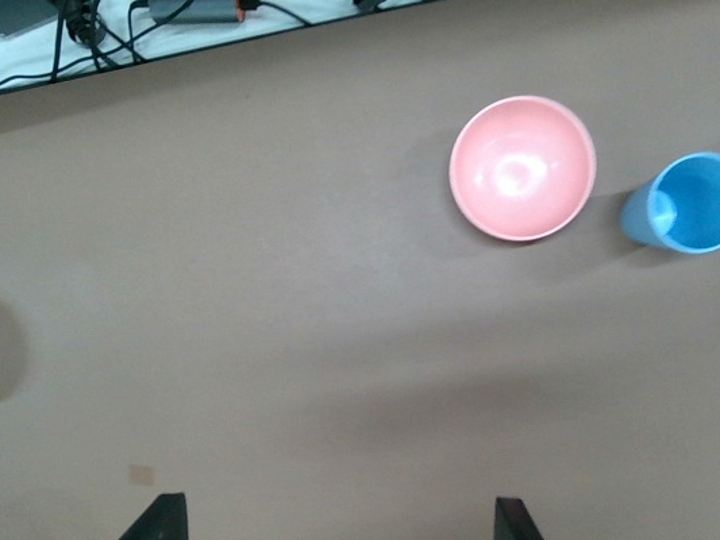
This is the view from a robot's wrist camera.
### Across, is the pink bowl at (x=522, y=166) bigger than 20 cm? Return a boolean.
False

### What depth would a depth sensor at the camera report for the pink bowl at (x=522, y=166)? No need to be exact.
About 54 cm

